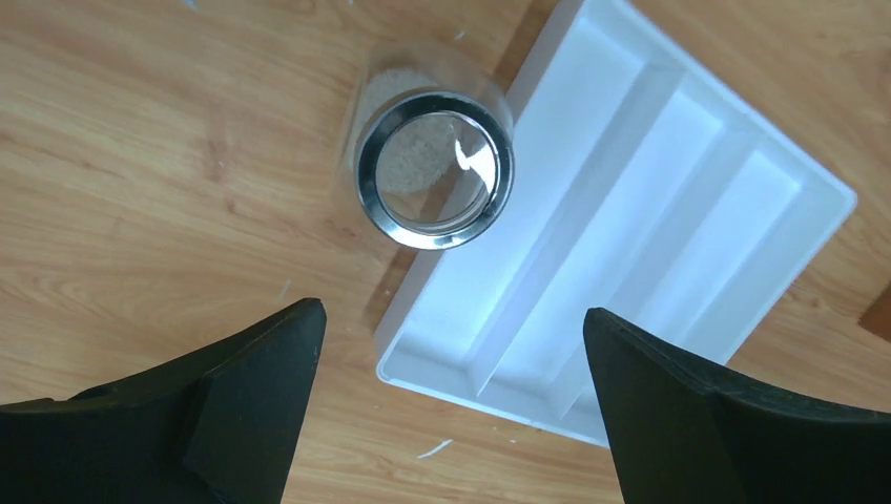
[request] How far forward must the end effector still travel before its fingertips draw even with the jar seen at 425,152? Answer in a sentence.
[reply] The remaining forward travel before the fingers are even with the jar seen at 425,152 is 6.0 inches.
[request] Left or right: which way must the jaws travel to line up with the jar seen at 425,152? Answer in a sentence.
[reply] Relative to the gripper, the jar seen at 425,152 is on the left.
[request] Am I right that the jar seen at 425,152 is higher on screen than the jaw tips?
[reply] Yes.
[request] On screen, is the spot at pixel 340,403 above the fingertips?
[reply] No.
